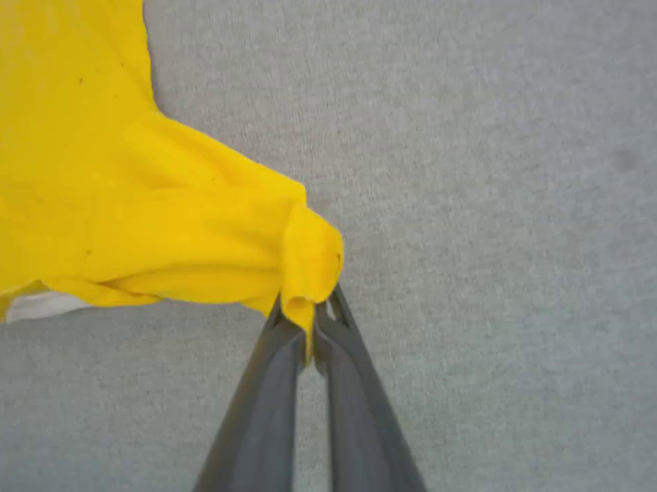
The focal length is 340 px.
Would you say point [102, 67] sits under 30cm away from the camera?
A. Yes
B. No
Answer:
A.
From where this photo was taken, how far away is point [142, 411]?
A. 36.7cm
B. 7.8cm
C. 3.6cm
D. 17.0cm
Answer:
D.
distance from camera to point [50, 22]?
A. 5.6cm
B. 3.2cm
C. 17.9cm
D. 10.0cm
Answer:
C.
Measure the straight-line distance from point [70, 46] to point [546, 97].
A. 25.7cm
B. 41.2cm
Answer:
A.
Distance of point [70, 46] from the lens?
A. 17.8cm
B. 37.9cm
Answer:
A.
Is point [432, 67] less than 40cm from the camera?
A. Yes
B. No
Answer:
A.
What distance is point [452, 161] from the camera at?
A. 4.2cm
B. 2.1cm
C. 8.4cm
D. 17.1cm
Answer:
D.
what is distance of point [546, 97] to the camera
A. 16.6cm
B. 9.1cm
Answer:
A.
